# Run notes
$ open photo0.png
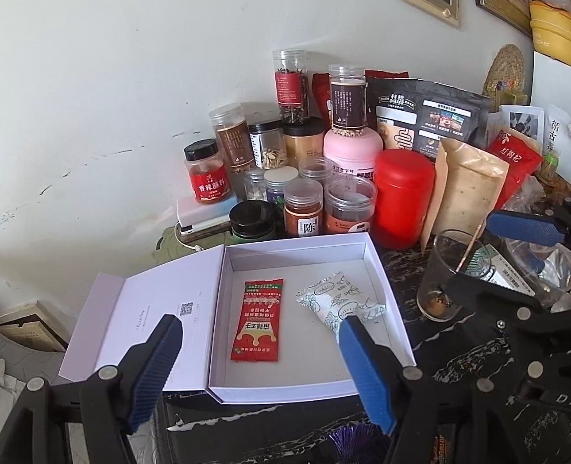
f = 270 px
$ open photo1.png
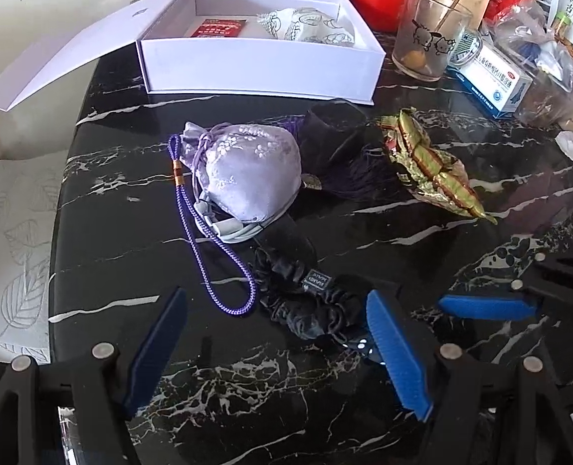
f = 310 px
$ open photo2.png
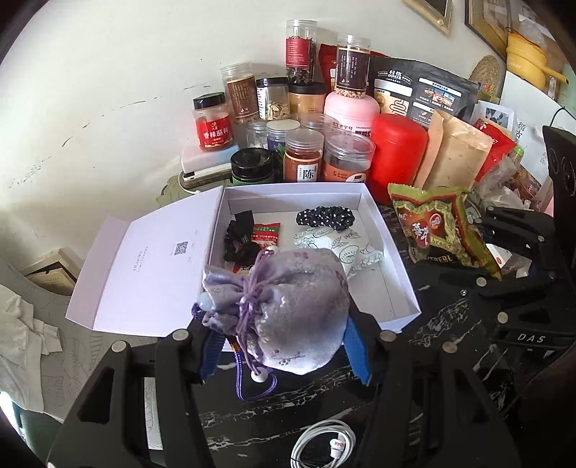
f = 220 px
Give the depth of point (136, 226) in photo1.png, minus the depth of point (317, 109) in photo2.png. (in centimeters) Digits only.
-19.8
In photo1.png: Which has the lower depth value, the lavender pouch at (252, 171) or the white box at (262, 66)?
lavender pouch
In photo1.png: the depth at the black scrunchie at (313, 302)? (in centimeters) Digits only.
15.6
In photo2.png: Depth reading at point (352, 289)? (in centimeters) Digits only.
27.4
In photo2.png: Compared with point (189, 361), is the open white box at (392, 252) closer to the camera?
No.
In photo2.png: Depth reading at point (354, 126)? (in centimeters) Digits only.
35.3
